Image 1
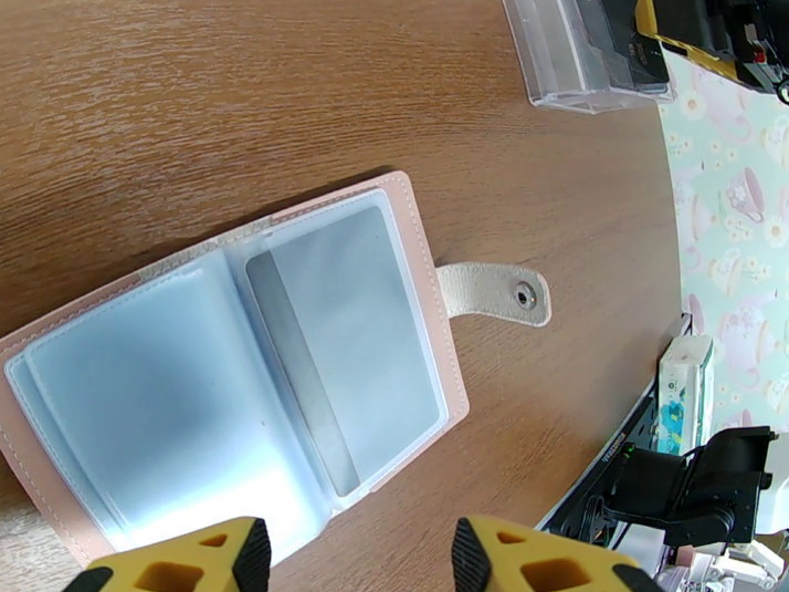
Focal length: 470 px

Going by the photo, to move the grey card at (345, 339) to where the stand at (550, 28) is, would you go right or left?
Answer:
right
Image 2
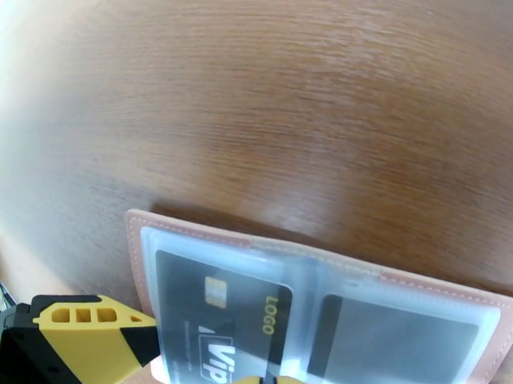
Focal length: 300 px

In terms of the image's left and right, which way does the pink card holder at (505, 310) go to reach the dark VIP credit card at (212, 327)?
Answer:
left
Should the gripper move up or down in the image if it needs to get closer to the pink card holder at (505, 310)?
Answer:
up
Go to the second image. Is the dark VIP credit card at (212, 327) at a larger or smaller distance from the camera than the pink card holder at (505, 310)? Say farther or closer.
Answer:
farther
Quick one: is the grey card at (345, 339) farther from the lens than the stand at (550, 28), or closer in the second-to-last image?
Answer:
closer
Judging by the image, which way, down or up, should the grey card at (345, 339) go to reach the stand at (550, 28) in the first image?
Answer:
up
